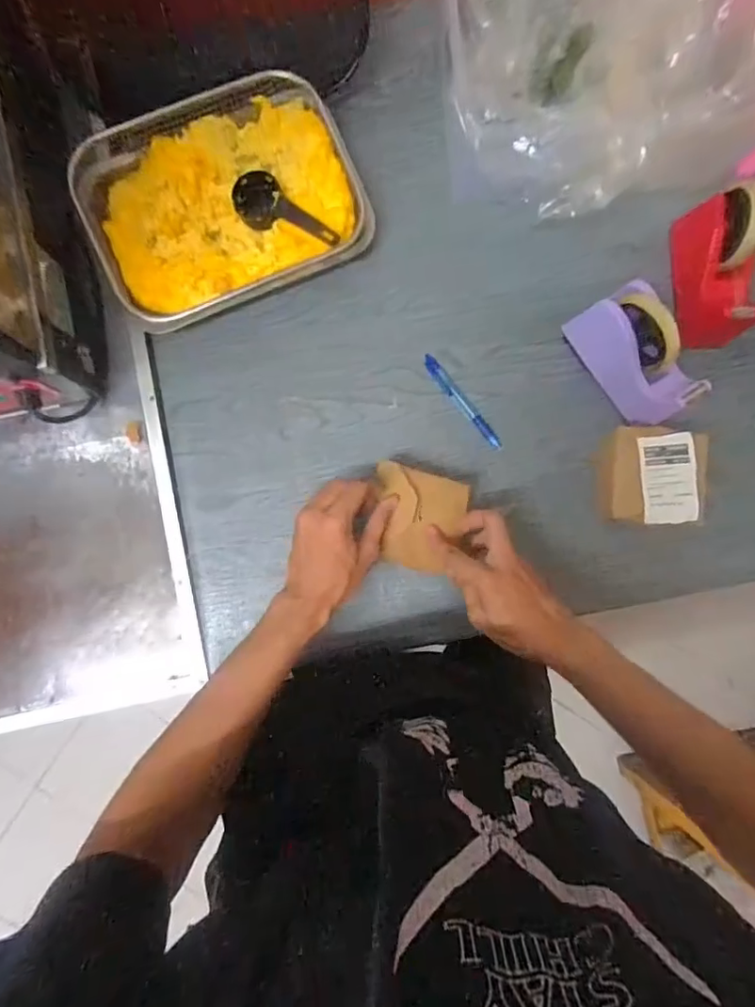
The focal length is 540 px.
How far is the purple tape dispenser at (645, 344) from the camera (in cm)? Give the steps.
Opposite edges: (599, 300), (676, 415)
Actual size ≈ 15.1 cm
Apparent size = √((676 − 599)² + (415 − 300)²) = 138 px
Depth = focal length × actual size ÷ apparent size = 540 × 15.1 ÷ 138 = 59.1 cm
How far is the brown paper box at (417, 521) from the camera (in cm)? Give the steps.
Opposite edges: (423, 470), (423, 572)
Actual size ≈ 10.6 cm
Apparent size = 572 − 470 = 102 px
Depth = focal length × actual size ÷ apparent size = 540 × 10.6 ÷ 102 = 56.1 cm
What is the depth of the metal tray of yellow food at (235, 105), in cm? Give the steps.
Opposite edges: (91, 249), (345, 147)
Actual size ≈ 30.9 cm
Apparent size = √((345 − 91)² + (249 − 147)²) = 274 px
Depth = focal length × actual size ÷ apparent size = 540 × 30.9 ÷ 274 = 60.9 cm
